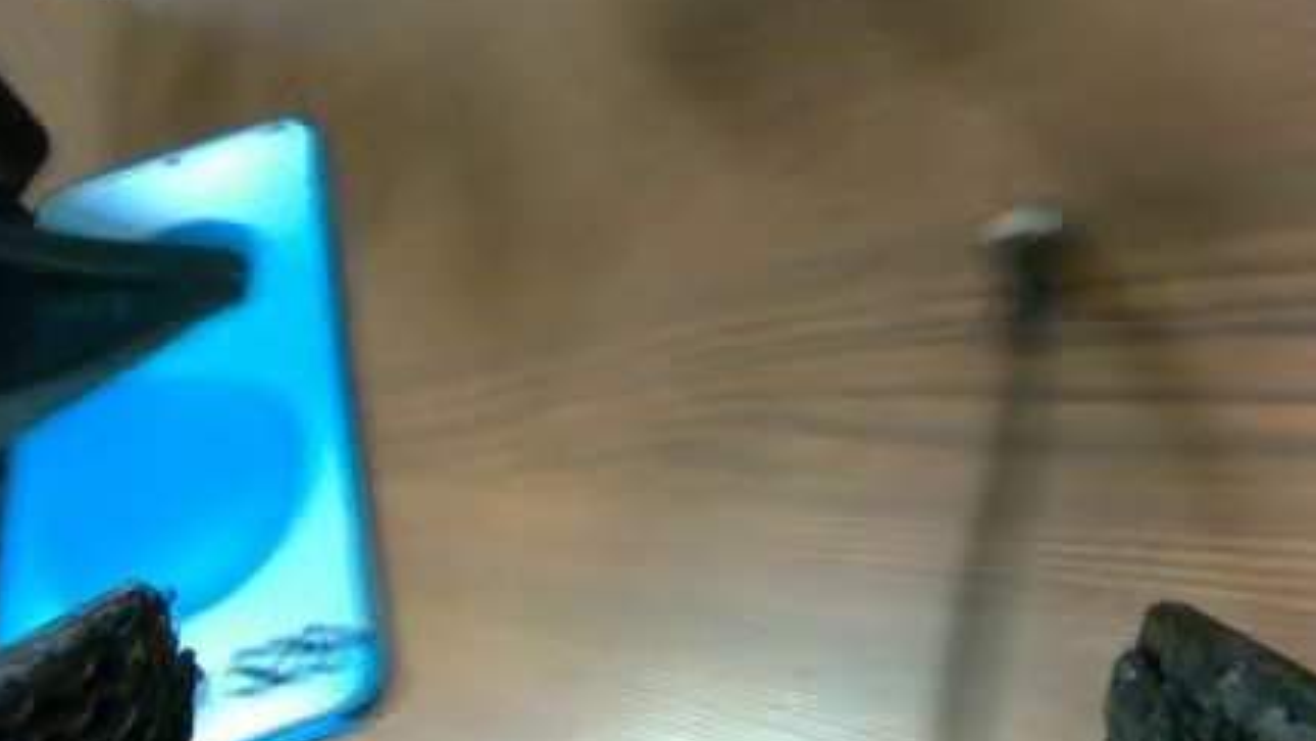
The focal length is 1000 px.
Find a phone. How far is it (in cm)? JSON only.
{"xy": [185, 488], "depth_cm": 20.3}
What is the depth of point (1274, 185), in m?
0.170
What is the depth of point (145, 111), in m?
0.750
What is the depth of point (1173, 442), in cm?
17.9
